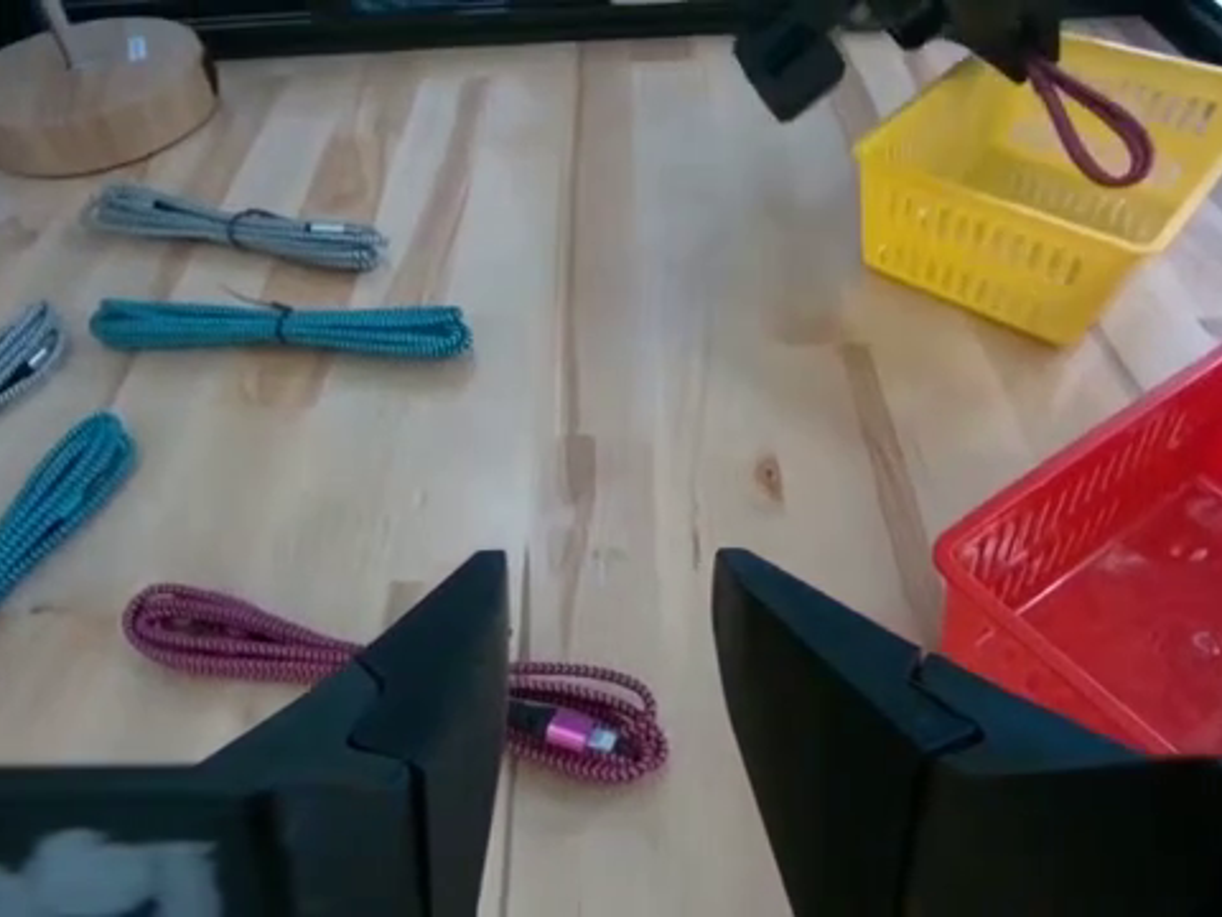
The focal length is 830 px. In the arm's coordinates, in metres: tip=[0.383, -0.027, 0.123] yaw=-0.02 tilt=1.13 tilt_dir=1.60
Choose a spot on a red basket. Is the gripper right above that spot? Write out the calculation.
Red basket: at (1157, 571)
Spot straight below the gripper: (646, 892)
Offset right in the image ≈ 0.161 m
Offset up in the image ≈ 0.085 m
Image right, in the arm's axes = (cos(yaw), sin(yaw)) = (cos(-0.02), sin(-0.02)) = (1.000, -0.020)
Image up, in the arm's axes = (-sin(yaw), cos(yaw)) = (0.020, 1.000)
Move = offset right · image right + offset up · image up = 0.161 · (1.000, -0.020) + 0.085 · (0.020, 1.000) = (0.163, 0.082) m
New position = tip + move = (0.383, -0.027) + (0.163, 0.082) = (0.546, 0.055) m
Distance to move = √(0.163² + 0.082²) = 0.182 m
Lined up (within 0.02 m)? 0.182 ≥ 0.02, so no
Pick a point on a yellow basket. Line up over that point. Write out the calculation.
Yellow basket: at (989, 225)
Spot straight below the gripper: (646, 892)
Offset right in the image ≈ 0.145 m
Offset up in the image ≈ 0.213 m
Image right, in the arm's axes = (cos(yaw), sin(yaw)) = (cos(-0.02), sin(-0.02)) = (1.000, -0.020)
Image up, in the arm's axes = (-sin(yaw), cos(yaw)) = (0.020, 1.000)
Move = offset right · image right + offset up · image up = 0.145 · (1.000, -0.020) + 0.213 · (0.020, 1.000) = (0.149, 0.210) m
New position = tip + move = (0.383, -0.027) + (0.149, 0.210) = (0.532, 0.183) m
Distance to move = √(0.149² + 0.210²) = 0.257 m
Lined up before the move (within 0.02 m)? 0.257 ≥ 0.02, so no
